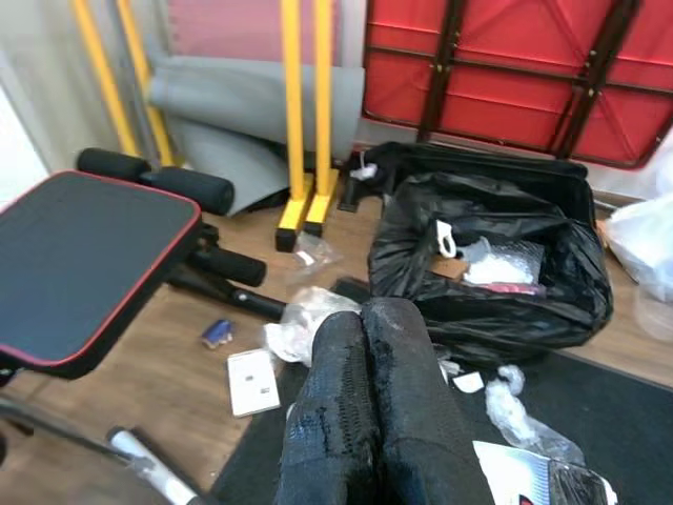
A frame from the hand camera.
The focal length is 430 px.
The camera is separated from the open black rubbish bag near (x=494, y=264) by 93 cm.
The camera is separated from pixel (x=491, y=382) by 83 cm.
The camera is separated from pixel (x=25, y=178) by 91 cm.
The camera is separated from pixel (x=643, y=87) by 100 cm.
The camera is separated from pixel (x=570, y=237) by 86 cm.
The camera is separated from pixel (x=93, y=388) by 83 cm.
